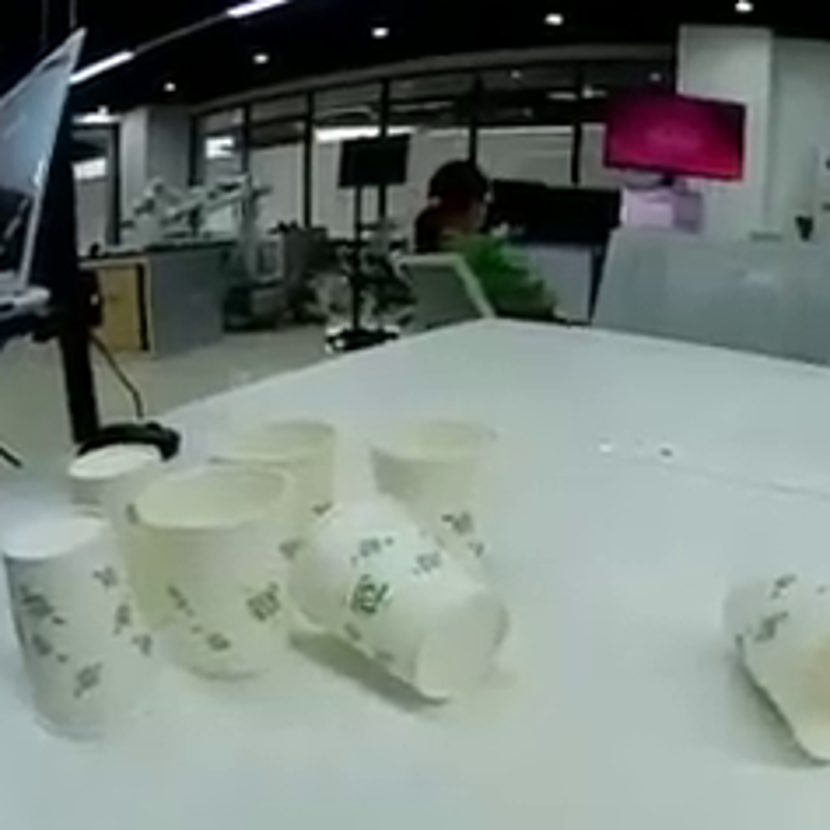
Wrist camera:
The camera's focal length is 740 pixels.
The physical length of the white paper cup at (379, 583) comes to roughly 10.1 cm.
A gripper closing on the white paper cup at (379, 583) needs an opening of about 5.9 cm.
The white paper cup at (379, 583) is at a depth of 31.4 cm.
